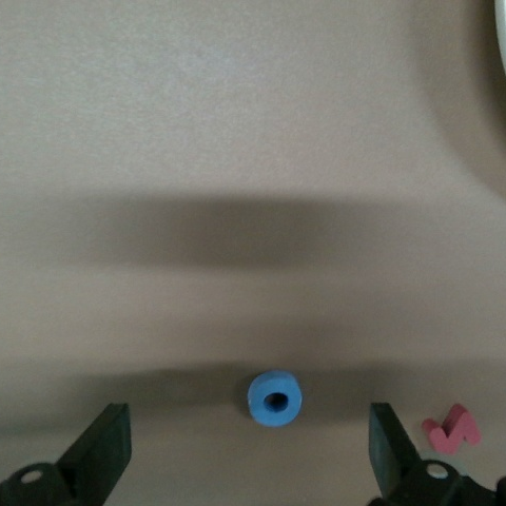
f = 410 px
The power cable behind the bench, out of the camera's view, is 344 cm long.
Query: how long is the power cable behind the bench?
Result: The power cable is 344 cm long.
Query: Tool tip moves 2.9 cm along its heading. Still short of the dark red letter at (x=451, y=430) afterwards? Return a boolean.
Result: True
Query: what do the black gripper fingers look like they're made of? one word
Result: Plastic
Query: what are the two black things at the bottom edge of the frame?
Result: They're the gripper's fingers.
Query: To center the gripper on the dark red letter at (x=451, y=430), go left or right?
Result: right
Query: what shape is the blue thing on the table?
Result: It's a round ring with a hole in the middle.
